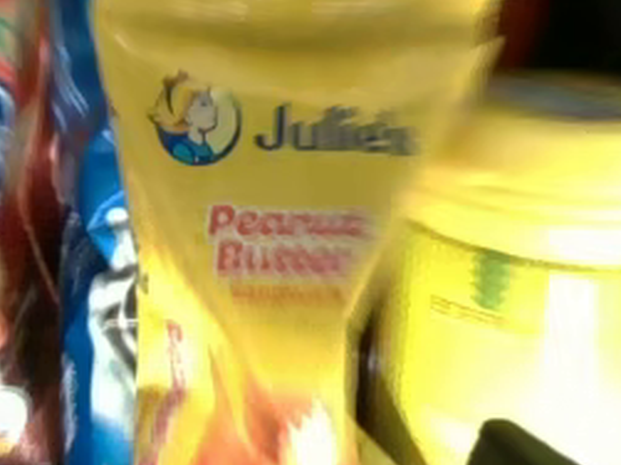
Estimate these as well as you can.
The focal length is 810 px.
Can you tell how far the surface at [55, 352] is from the camera? Answer in inches. Tell me briefly.
=> About 6.5 in from the camera.
How far away from the viewer does the surface at [540, 367] sit? Answer in inches. Tell me briefly.
=> About 5.6 in from the camera.
Is the camera closer to the surface at [310, 23] than to the surface at [1, 171]? Answer yes or no.
=> Yes
What's the z-distance of the surface at [256, 396] from the camera? Answer in inches. Answer in a sentence.
=> I'd estimate 4.9 in.
what is distance of the surface at [392, 129] to the camera
Answer in inches. Tell me briefly.
=> Looks like 5.0 in.
the depth at the surface at [308, 285]? Answer in inches. Tell me briefly.
=> 4.8 in or so.
